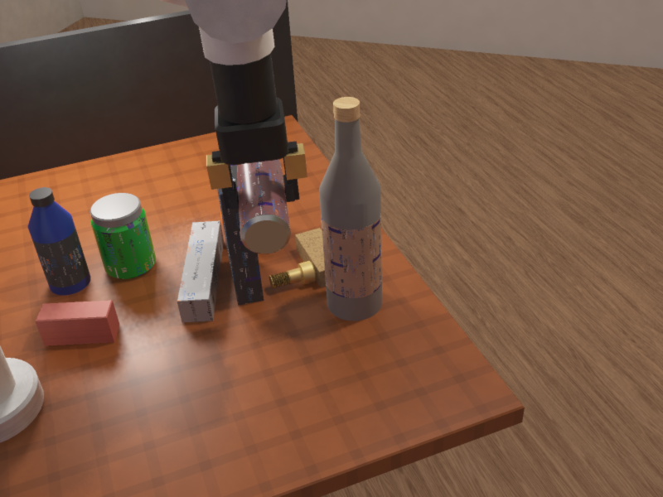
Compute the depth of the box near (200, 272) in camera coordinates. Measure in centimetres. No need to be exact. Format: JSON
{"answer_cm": 104}
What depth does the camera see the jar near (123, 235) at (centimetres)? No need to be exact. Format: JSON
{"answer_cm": 105}
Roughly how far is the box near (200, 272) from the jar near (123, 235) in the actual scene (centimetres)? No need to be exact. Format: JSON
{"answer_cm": 12}
